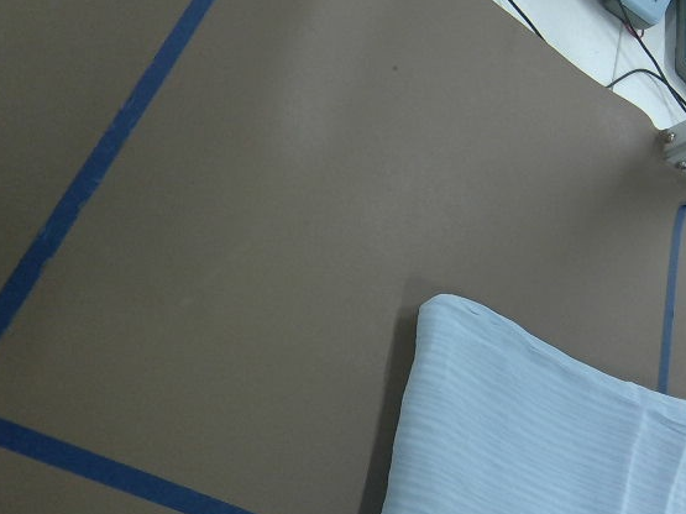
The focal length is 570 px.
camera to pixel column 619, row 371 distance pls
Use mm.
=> It's 400 millimetres away.
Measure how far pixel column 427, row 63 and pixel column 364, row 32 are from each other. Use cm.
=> Just about 5.0 centimetres.
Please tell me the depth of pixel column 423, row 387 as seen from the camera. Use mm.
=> 318 millimetres.
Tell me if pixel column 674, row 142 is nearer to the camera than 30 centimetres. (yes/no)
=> no
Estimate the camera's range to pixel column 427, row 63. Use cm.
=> Depth: 39.7 centimetres.
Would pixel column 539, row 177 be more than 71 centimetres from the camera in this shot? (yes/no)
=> no
